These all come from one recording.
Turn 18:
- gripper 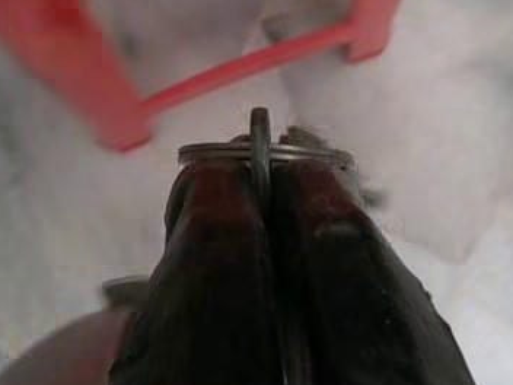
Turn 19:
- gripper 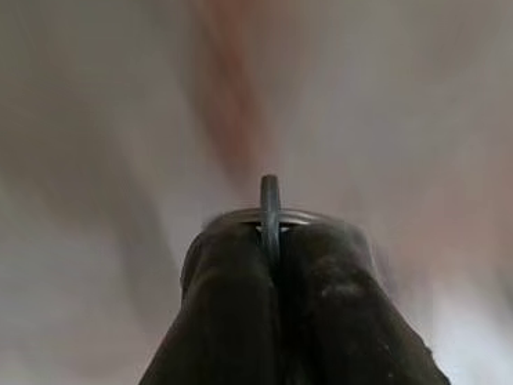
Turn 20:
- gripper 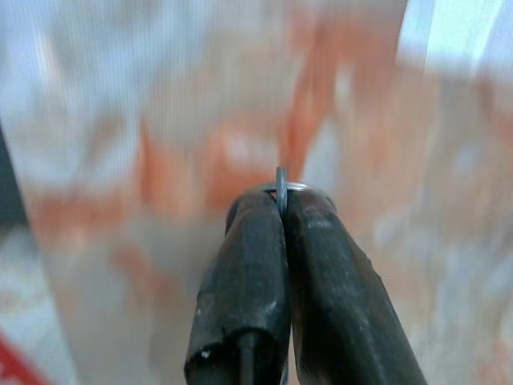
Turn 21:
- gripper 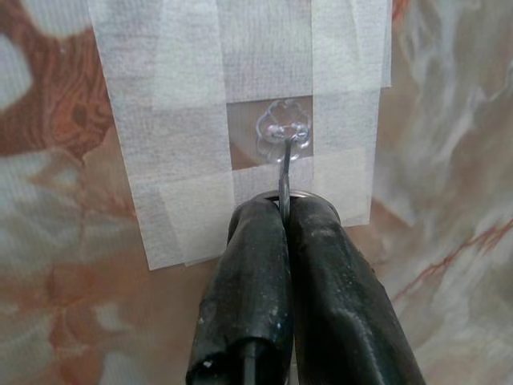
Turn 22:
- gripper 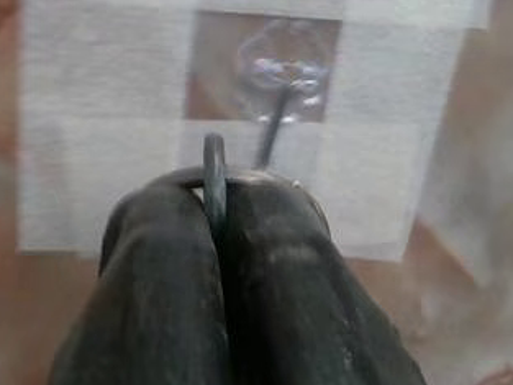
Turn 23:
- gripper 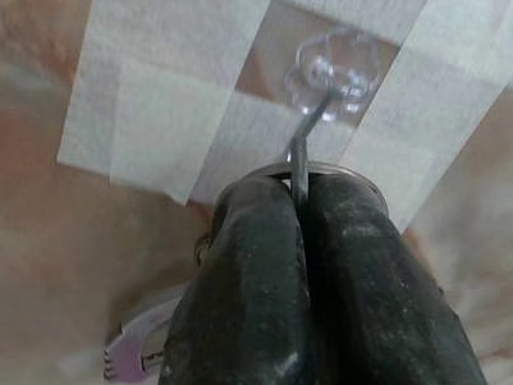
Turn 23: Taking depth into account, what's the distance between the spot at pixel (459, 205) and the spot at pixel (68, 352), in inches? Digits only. 4.9
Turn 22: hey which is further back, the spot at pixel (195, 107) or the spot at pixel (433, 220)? spot at pixel (433, 220)
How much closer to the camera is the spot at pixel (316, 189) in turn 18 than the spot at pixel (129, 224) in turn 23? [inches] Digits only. 2.1
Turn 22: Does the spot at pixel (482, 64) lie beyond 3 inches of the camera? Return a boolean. True
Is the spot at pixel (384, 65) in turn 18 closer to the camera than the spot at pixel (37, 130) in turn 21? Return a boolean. False
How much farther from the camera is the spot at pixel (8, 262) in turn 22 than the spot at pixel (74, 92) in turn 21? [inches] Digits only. 1.8
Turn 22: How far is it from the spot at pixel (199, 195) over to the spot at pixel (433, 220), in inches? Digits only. 3.1
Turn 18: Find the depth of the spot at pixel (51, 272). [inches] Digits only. 25.2
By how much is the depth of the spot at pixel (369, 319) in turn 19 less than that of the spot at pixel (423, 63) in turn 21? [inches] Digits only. 2.6
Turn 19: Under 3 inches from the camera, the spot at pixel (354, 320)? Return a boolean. True
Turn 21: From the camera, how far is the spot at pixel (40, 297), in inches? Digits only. 3.9
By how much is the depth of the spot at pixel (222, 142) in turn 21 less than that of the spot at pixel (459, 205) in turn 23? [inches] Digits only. 1.5
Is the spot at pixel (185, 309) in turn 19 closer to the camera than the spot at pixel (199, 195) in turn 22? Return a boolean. True
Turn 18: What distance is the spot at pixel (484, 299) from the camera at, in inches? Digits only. 25.6
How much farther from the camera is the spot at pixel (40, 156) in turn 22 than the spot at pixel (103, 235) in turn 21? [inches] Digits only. 0.9
